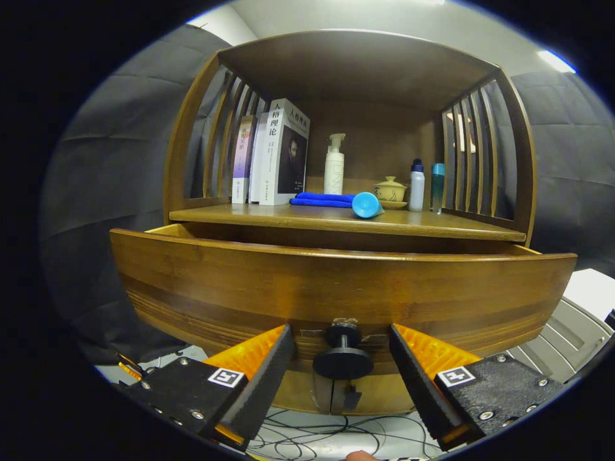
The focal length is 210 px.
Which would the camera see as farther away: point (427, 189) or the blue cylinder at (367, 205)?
Point (427, 189).
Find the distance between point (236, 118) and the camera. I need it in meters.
0.402 m.
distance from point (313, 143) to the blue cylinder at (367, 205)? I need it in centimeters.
40.9 cm.
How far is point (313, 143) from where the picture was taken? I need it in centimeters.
54.5 cm.
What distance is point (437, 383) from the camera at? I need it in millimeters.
52 mm.
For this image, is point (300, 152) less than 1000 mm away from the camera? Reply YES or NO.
YES.
